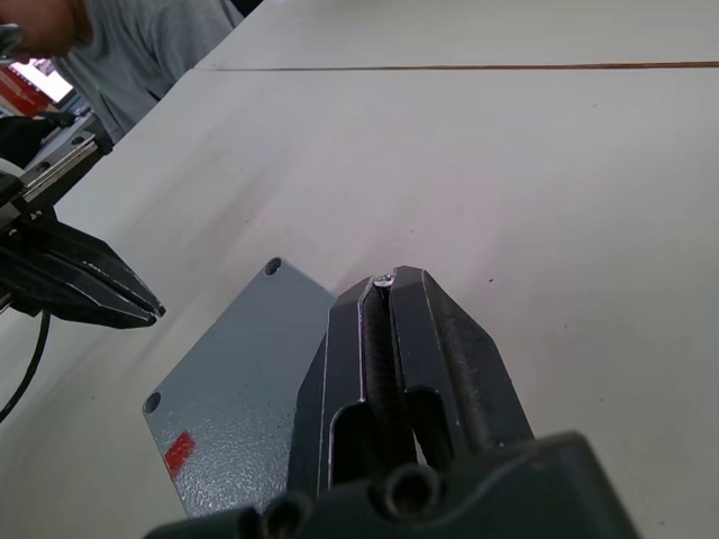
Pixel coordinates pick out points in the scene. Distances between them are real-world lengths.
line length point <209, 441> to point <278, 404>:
23 mm
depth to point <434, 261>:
200 mm
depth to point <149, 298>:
169 mm
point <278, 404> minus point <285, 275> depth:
-28 mm
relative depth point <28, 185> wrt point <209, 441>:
67 mm
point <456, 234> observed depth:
208 mm
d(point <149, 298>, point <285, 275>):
61 mm
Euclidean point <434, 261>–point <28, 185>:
183 mm
